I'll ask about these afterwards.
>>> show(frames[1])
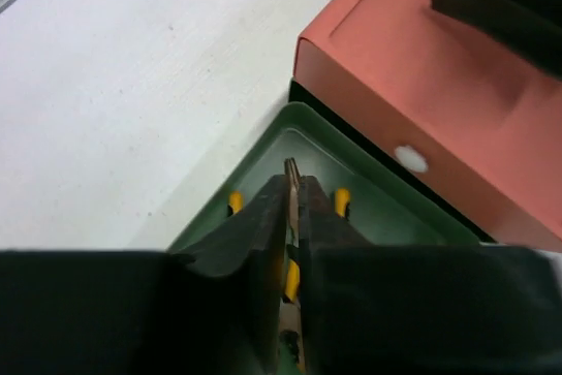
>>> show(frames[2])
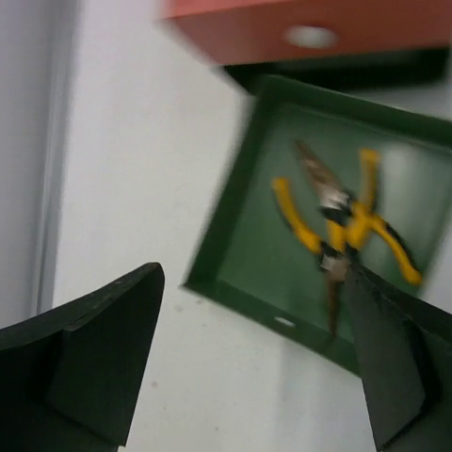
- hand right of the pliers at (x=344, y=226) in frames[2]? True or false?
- False
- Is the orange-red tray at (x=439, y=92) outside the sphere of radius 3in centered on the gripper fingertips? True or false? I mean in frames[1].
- True
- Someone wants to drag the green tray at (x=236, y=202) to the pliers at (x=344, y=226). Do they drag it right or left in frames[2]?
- Right
